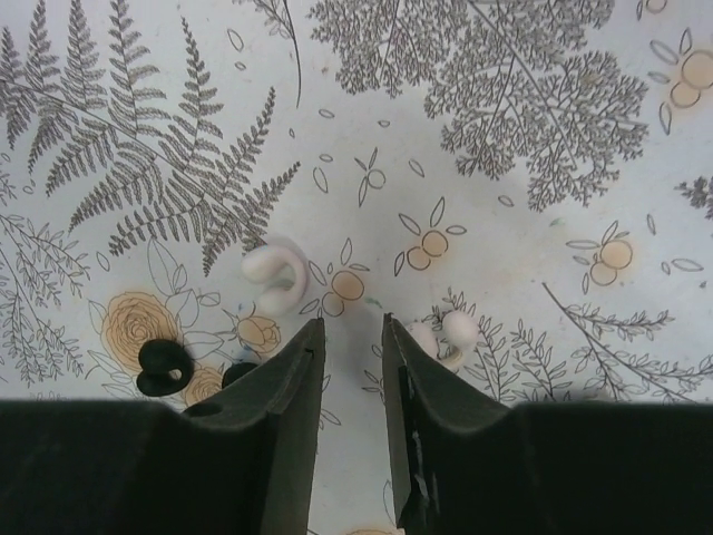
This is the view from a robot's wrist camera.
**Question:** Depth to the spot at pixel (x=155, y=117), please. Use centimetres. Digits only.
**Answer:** 17.2

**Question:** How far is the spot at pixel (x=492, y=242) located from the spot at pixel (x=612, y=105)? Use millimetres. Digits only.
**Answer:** 57

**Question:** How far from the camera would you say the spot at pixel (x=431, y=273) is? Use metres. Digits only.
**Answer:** 0.161

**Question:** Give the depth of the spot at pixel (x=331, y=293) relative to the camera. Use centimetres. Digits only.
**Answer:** 17.1

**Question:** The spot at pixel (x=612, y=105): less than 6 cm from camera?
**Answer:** No.

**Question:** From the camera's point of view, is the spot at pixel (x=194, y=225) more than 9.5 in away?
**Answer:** No.

